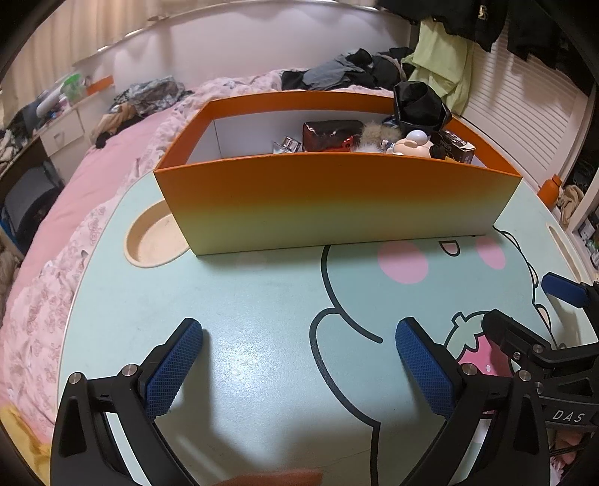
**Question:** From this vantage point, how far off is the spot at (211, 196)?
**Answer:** 0.102 metres

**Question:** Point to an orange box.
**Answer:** (337, 202)

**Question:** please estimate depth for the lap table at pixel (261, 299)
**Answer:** 0.123 metres

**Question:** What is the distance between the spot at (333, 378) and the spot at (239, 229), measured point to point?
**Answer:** 0.091 metres

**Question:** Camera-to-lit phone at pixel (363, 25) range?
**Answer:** not visible

